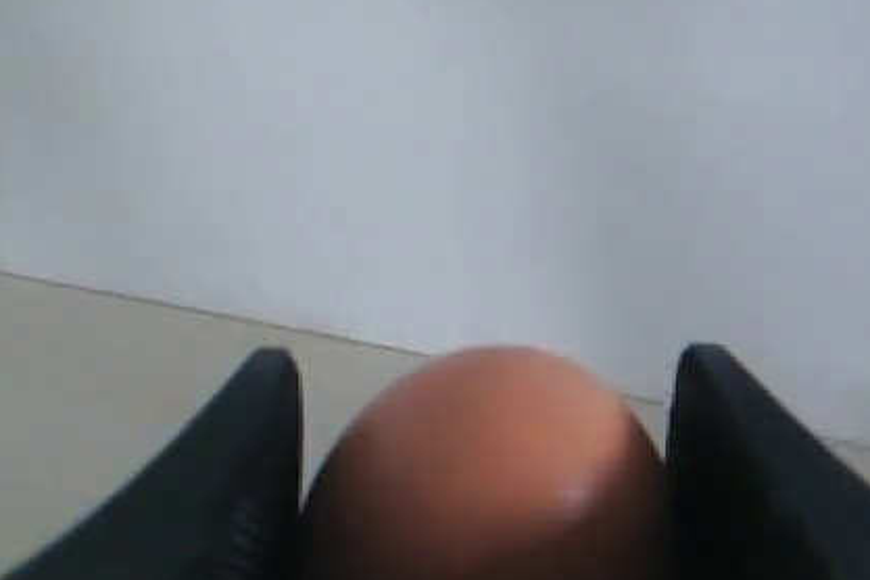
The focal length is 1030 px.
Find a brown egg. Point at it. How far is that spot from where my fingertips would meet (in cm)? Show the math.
Where the fingertips would meet: at (488, 420), depth ≈ 12.0 cm
Brown egg: at (489, 535), depth ≈ 9.5 cm
Forward = object depth − fingertip depth = 9.5 − 12.0 = -2.5 cm
Right of the fingertips ≈ 0.0 cm
Down from the fingertips ≈ 0.4 cm
Distance = √(forward² + right² + down²) = √((-2.5)² + 0.0² + 0.4²) = 2.5 cm
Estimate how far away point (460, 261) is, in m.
0.615
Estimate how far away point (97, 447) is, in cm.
64.9
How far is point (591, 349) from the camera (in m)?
0.602
